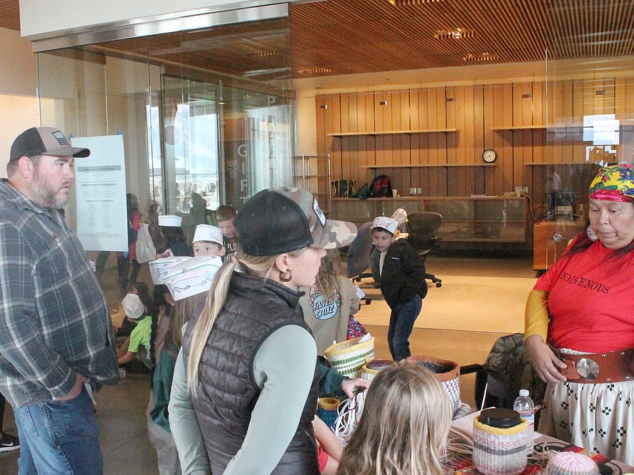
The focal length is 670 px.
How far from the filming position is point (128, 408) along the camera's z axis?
492cm

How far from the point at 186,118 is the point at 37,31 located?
1.32 m

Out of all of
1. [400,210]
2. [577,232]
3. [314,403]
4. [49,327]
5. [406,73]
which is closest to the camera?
[314,403]

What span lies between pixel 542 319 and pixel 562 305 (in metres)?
0.14

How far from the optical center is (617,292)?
2474mm

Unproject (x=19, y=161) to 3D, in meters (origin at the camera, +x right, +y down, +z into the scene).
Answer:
(-1.13, -0.29, 2.53)

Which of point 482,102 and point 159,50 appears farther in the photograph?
point 482,102

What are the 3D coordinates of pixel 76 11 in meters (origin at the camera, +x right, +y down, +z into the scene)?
(-1.69, -1.58, 4.69)

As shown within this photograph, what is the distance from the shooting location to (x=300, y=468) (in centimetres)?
159

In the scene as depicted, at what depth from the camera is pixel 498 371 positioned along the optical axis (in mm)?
3449

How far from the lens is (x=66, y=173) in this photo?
2.62 metres

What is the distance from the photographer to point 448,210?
12.9 m

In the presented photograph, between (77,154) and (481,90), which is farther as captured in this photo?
(481,90)

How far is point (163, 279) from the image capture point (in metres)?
2.75

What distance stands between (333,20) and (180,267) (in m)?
3.90

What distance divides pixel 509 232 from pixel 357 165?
3601 mm

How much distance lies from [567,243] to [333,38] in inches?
137

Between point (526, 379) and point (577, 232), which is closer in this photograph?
point (526, 379)

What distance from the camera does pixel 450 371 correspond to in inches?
88.4

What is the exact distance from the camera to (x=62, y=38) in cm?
484

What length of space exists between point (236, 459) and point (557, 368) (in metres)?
1.54

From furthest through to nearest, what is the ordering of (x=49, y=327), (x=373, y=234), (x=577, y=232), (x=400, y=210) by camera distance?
(x=400, y=210), (x=373, y=234), (x=577, y=232), (x=49, y=327)

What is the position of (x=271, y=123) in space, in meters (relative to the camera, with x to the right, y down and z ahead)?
(-0.31, -0.78, 4.59)
